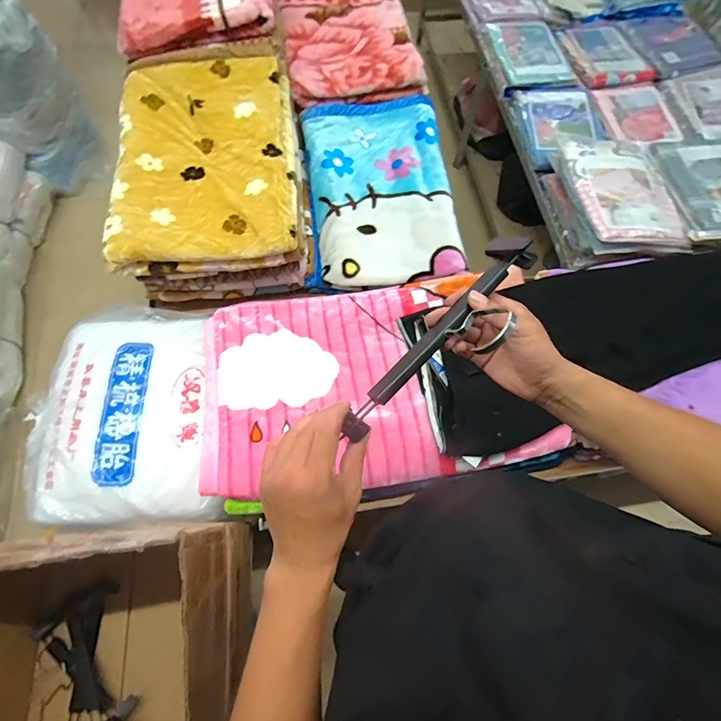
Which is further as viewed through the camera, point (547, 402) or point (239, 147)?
point (239, 147)

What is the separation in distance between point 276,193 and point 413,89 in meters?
0.785

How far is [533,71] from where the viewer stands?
1585 millimetres

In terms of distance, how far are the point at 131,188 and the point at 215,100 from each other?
392 millimetres

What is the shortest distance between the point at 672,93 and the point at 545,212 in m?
0.784

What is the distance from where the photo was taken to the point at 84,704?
905mm

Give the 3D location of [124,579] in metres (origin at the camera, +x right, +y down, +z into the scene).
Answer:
(-0.590, 0.547, 1.019)

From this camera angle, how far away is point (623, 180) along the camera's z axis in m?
1.259

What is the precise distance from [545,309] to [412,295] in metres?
0.370

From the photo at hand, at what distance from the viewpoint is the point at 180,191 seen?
1.081 metres

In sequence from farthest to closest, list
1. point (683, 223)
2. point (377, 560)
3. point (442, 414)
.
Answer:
point (683, 223)
point (442, 414)
point (377, 560)

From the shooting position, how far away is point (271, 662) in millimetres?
317

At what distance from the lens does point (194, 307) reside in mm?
1215

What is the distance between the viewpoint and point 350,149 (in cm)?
140.1

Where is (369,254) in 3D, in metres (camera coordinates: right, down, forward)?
(0.027, -0.320, 1.230)

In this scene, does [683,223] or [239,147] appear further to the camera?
[683,223]

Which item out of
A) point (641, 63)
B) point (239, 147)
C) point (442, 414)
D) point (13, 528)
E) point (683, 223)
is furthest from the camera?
point (641, 63)

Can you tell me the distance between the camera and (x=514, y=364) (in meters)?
0.430

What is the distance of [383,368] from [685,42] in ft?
6.832

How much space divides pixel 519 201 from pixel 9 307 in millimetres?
2181

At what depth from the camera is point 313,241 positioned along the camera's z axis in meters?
1.279

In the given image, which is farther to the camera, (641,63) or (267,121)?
(641,63)

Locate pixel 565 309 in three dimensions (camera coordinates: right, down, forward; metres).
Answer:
(0.558, -0.139, 1.109)
